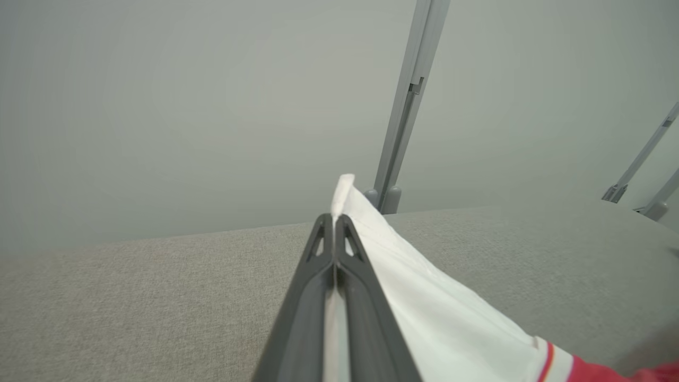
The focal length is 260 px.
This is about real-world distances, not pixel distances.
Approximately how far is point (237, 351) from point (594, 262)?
458 millimetres

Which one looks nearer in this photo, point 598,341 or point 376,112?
point 598,341

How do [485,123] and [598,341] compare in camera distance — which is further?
[485,123]

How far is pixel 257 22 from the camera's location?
40.5 cm

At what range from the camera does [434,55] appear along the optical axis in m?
0.524

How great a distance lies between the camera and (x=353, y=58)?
48.0 centimetres

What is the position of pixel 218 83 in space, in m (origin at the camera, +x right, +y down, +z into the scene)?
(-0.207, -0.205, 0.434)

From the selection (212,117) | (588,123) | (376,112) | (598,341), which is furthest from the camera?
(588,123)

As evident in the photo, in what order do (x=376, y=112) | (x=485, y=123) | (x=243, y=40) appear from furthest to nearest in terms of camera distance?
(x=485, y=123) → (x=376, y=112) → (x=243, y=40)

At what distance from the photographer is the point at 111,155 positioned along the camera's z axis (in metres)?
0.440

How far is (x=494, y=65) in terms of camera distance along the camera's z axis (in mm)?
575

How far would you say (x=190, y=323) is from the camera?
193 mm

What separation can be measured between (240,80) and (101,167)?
11.55 inches

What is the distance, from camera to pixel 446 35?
1.667ft

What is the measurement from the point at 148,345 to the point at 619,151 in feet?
4.457

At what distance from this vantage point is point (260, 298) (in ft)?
0.721

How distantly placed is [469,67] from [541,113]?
11.97 inches

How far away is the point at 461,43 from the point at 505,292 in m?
0.506

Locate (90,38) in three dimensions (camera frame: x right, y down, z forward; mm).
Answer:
(-362, -240, 350)

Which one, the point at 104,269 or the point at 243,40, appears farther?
the point at 243,40

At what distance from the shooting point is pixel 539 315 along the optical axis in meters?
0.244

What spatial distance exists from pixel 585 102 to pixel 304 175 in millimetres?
826

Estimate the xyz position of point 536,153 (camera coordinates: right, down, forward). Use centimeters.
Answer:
(59.6, -15.4, 77.6)
